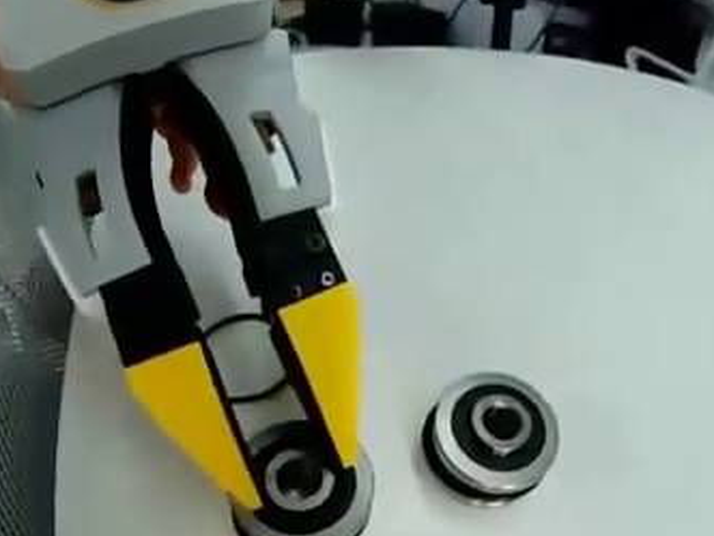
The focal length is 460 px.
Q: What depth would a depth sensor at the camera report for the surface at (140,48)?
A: 4.0 inches
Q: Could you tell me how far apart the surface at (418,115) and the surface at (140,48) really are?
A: 11.4 inches
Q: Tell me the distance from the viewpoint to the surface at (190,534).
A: 4.6 inches
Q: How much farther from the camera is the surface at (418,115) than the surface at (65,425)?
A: 8.7 inches
